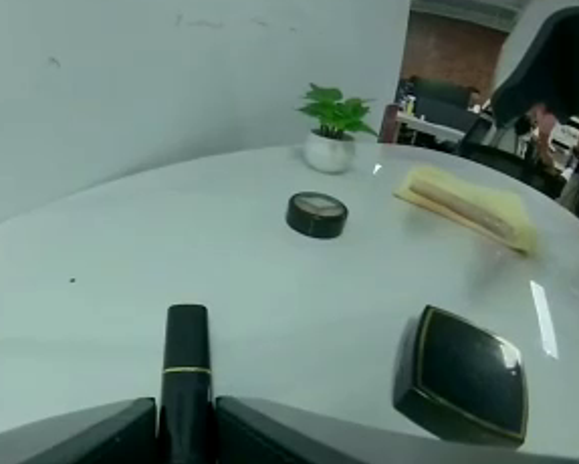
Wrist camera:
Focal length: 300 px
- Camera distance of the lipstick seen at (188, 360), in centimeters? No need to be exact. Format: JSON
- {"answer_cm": 12}
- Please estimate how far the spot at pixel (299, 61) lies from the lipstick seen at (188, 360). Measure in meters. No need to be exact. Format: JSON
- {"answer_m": 0.61}
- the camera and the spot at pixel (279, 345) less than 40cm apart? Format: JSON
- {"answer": true}
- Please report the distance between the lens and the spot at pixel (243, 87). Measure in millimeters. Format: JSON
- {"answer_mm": 443}
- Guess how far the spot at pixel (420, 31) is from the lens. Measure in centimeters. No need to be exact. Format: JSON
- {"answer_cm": 536}
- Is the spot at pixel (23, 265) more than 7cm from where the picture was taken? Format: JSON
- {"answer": true}
